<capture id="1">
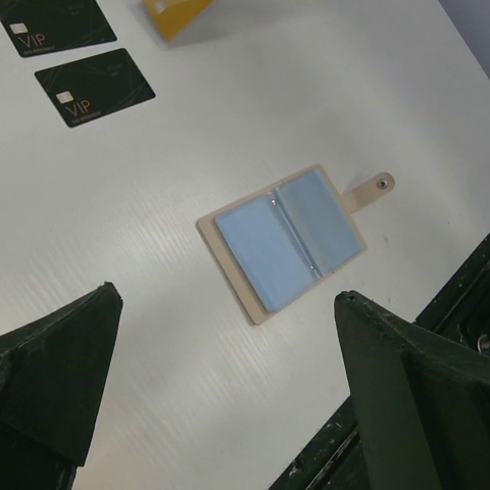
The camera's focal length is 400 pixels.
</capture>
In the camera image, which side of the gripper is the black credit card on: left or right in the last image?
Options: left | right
left
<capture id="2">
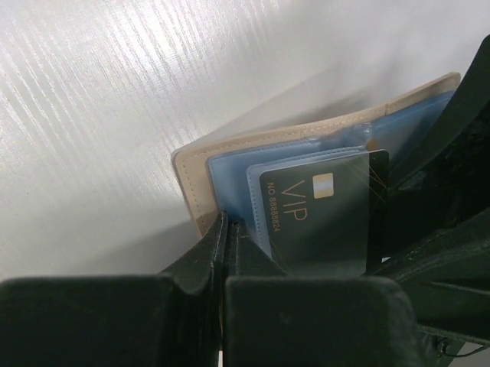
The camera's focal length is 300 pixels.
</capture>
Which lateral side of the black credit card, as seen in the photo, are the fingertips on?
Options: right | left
left
